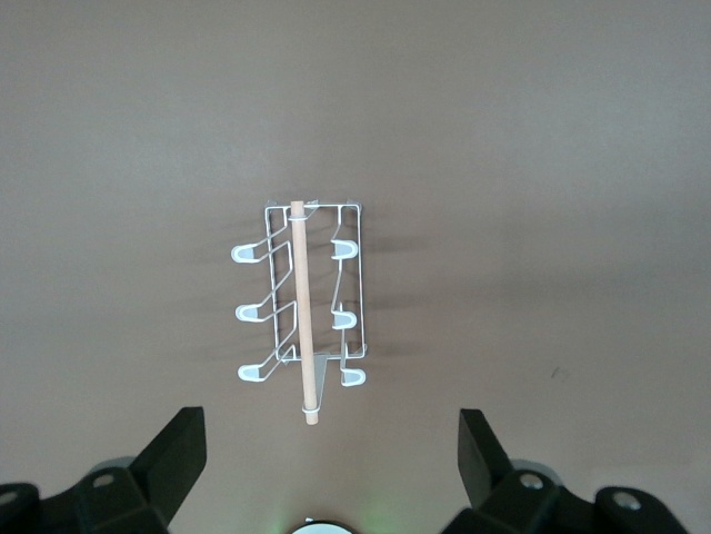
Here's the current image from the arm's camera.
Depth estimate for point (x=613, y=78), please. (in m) 0.578 metres
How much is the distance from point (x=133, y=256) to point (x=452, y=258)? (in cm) 46.4 centimetres
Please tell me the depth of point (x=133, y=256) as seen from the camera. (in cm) 62.4 centimetres
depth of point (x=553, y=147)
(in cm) 59.6 centimetres
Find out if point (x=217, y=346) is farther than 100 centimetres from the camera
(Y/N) N
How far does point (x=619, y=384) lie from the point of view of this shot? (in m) 0.672 metres
